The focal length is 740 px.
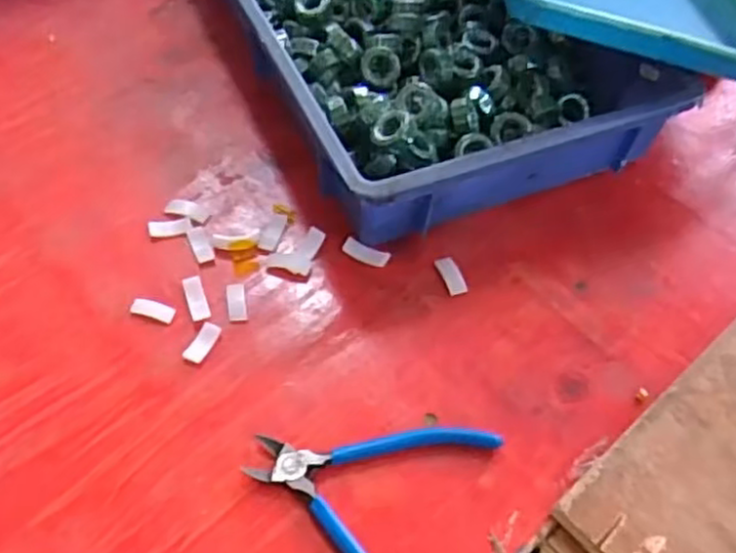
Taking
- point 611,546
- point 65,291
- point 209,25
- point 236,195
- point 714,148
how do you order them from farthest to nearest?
point 209,25, point 714,148, point 236,195, point 65,291, point 611,546

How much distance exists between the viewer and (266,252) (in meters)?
0.536

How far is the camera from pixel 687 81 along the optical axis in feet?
1.858

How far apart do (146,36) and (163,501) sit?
44.6 centimetres

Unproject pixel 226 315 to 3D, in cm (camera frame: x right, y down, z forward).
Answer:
(-9.6, 2.6, 50.5)

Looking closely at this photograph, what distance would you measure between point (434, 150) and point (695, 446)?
262 mm

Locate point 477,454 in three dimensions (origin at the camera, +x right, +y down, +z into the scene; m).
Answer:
(0.068, 0.110, 0.458)

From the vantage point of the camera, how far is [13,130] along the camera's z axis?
60.2 cm

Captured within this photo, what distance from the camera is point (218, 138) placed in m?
0.609

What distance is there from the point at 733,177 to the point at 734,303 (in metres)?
0.134

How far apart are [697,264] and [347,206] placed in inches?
10.56

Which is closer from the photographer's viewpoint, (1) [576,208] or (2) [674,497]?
(2) [674,497]

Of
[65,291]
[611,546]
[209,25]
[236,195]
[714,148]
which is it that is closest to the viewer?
[611,546]

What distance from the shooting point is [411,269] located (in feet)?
1.764

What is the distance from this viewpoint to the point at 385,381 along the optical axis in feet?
1.597

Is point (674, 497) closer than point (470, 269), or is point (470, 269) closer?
point (674, 497)

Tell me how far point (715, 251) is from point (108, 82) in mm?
524

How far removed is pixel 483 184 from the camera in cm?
52.7

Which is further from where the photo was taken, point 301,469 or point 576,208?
point 576,208

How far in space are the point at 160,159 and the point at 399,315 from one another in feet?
0.770

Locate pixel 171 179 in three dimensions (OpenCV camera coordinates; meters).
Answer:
(-0.154, -0.076, 0.579)

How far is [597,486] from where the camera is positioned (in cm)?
43.3

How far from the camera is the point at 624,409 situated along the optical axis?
0.482 meters
